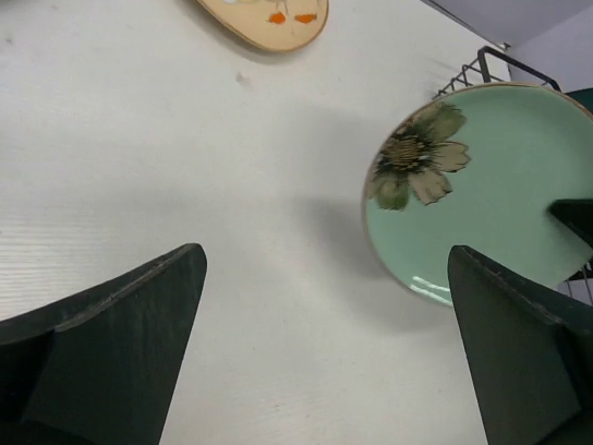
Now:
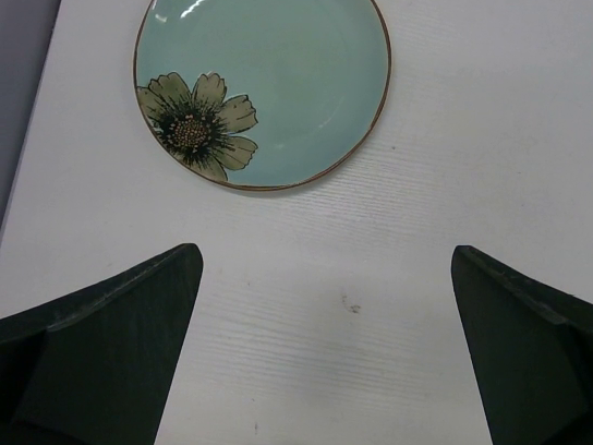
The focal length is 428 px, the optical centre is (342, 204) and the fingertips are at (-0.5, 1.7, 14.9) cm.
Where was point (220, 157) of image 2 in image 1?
out of view
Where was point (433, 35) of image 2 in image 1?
[40, 103]
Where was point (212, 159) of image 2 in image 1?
out of view
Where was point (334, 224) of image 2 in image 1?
out of view
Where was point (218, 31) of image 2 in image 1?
out of view
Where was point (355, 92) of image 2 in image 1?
out of view
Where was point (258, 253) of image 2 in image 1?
out of view
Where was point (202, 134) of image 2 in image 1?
out of view
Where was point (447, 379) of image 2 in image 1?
out of view
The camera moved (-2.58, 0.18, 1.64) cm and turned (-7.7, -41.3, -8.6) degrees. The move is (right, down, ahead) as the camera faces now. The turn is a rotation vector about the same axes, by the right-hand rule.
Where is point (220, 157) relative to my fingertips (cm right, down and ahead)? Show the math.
Match in image 1: out of view, so can't triangulate
Estimated depth ~ 32.4 cm
Right of the camera = (x - centre x) * depth / focal length = (220 - 342) * 32.4 / 428 = -9.2 cm
Down from the camera = (y - centre y) * depth / focal length = (157 - 204) * 32.4 / 428 = -3.6 cm
From the fingertips = (right, down, depth) - fingertips = (-9.2, -3.6, 32.4) - (-0.5, 1.7, 14.9) = (-8.7, -5.3, 17.5) cm
Is that point where the fingertips would close? no
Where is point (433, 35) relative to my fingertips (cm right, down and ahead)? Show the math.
Match in image 1: (40, 103)
Lens distortion: too large to triangulate
Estimated depth ~ 34.5 cm
Right of the camera = (x - centre x) * depth / focal length = (433 - 342) * 34.5 / 428 = 7.3 cm
Down from the camera = (y - centre y) * depth / focal length = (35 - 204) * 34.5 / 428 = -13.6 cm
From the fingertips = (right, down, depth) - fingertips = (7.3, -13.6, 34.5) - (-0.5, 1.7, 14.9) = (7.8, -15.3, 19.6) cm
Is that point where the fingertips would close? no
